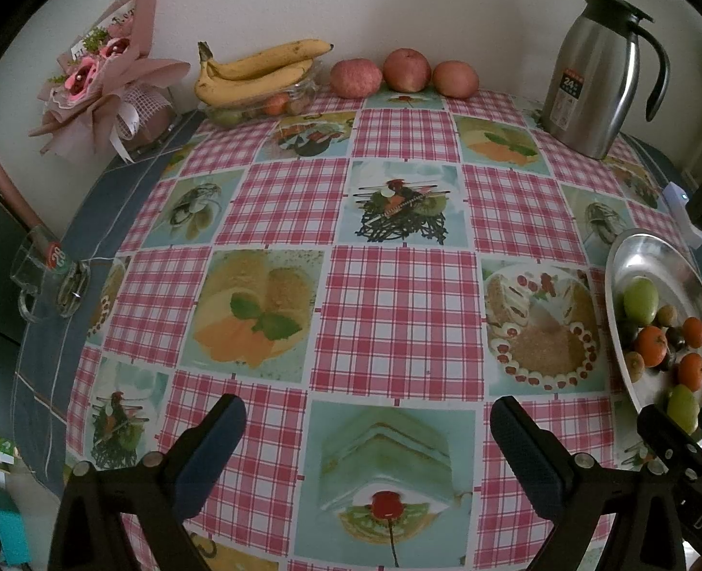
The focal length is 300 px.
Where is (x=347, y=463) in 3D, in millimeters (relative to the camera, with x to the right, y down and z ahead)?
(-4, 116, 169)

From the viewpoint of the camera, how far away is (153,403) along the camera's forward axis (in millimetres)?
201

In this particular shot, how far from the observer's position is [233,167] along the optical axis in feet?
1.108

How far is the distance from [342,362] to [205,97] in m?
0.429

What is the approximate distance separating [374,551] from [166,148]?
0.613m

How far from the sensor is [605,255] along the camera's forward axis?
224 mm

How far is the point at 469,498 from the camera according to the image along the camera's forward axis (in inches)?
5.73

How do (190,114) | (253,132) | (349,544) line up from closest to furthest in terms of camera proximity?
(349,544) < (253,132) < (190,114)

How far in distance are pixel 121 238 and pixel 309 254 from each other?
0.941 feet

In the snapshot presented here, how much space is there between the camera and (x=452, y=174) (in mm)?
292

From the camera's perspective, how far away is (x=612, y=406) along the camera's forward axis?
157 mm

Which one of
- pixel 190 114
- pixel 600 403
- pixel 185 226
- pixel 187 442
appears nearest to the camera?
pixel 187 442

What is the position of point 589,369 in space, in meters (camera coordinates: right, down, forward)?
(0.194, 0.065, 0.176)

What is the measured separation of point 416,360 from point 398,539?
128 mm

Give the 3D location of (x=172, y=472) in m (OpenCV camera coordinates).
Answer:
(-0.049, 0.048, 0.057)

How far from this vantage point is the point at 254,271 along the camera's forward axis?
0.834 feet

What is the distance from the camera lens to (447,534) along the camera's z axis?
13.4 centimetres

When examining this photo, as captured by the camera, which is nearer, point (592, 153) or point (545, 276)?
point (545, 276)

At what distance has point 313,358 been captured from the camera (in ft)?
0.688

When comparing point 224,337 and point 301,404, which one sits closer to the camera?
point 301,404

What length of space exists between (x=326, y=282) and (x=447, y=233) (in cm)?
11.5

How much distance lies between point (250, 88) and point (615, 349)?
0.515 metres

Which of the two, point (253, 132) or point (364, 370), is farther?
point (253, 132)
